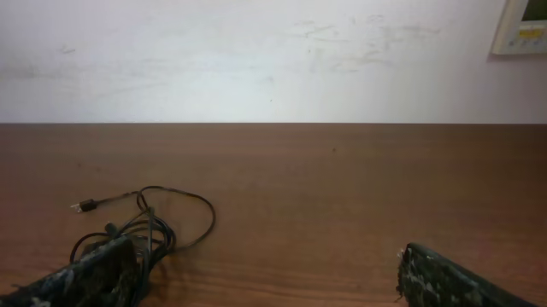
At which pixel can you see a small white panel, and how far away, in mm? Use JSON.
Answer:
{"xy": [523, 26], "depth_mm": 485}

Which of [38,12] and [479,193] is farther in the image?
[38,12]

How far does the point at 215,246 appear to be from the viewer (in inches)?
12.64

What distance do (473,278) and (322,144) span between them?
467 millimetres

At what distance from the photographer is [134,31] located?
0.577 metres

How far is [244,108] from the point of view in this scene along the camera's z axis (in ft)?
2.065

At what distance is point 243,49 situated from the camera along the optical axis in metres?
0.569

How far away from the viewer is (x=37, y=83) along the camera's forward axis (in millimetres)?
659

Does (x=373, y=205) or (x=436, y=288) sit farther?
(x=373, y=205)

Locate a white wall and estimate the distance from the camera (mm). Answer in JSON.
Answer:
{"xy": [257, 60], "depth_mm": 576}

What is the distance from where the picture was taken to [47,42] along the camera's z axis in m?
0.608

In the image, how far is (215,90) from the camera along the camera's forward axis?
617 millimetres

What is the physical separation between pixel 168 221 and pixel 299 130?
0.324 meters

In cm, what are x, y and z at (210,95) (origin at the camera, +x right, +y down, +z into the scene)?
(-13.5, -13.0, 62.3)

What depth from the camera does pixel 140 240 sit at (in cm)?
33.5

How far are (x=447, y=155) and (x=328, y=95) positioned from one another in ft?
0.823

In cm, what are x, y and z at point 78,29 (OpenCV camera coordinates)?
(-41.3, -26.4, 58.7)

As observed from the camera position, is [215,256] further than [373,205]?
No

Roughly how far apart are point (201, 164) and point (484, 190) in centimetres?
43.4
